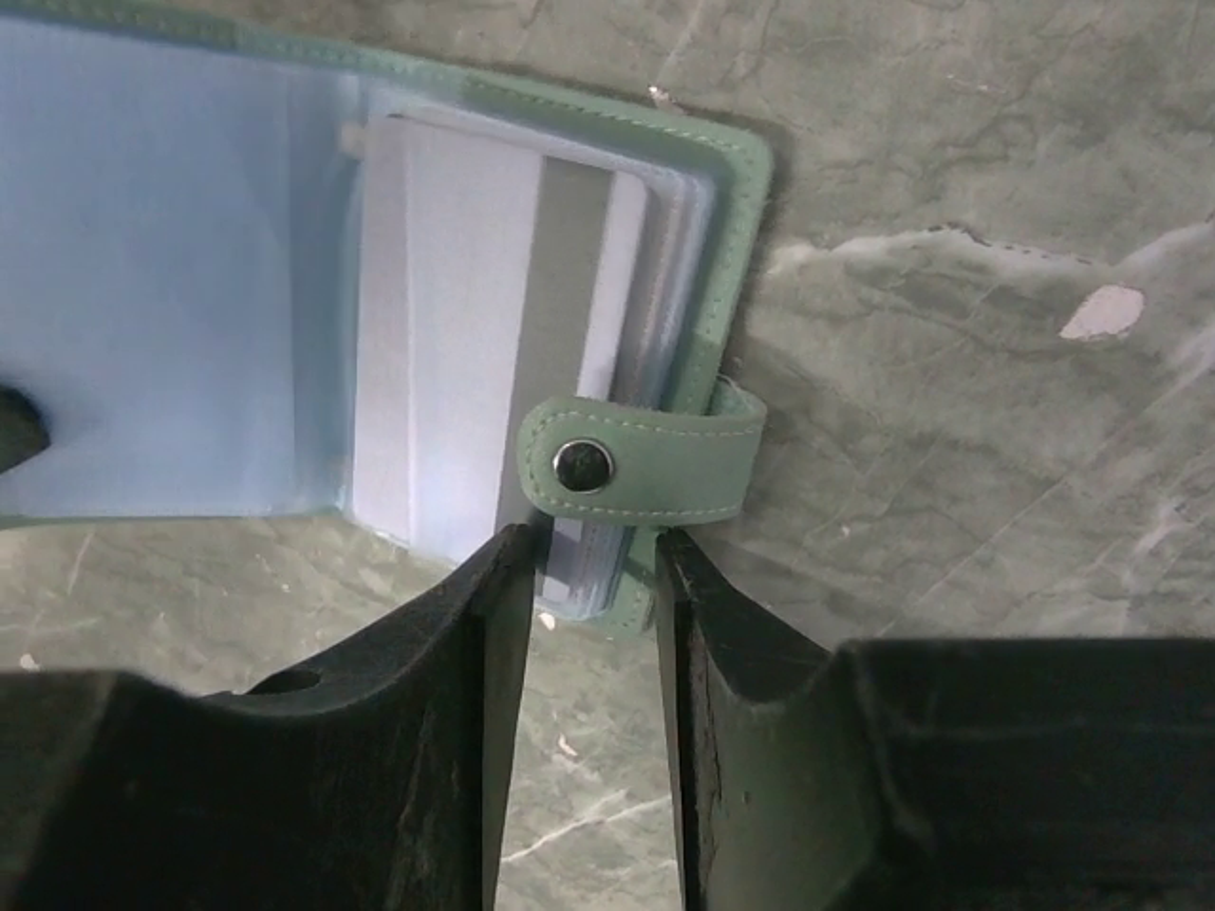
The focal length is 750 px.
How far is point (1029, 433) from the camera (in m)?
0.12
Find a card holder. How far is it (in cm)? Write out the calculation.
Location: (213, 346)
Edges: (329, 508), (406, 57)
Apparent size = sqrt((406 - 329)^2 + (508 - 57)^2) = 458 px
Actual size ≈ 9.4 cm
Distance from the camera = focal length * actual size / apparent size = 750 * 9.4 / 458 = 15.4 cm
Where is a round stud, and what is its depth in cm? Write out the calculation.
Location: (583, 465)
Edges: (553, 466), (614, 466)
Apparent size = 614 - 553 = 61 px
Actual size ≈ 1.0 cm
Distance from the camera = focal length * actual size / apparent size = 750 * 1.0 / 61 = 12.3 cm
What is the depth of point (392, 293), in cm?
14.2
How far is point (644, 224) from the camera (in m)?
0.12
